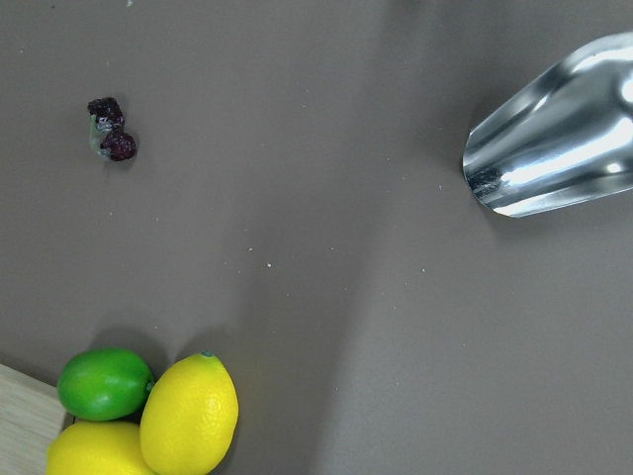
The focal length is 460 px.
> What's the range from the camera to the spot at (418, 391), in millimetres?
338 millimetres, roughly.
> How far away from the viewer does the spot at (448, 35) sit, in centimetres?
About 33.7 centimetres.
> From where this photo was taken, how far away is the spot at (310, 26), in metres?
Roughly 0.353 metres from the viewpoint.
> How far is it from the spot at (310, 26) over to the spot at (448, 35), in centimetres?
Best guess: 10.5 centimetres.
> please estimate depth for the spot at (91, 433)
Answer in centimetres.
33.0 centimetres from the camera.
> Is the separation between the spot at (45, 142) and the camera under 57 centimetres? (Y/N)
Y
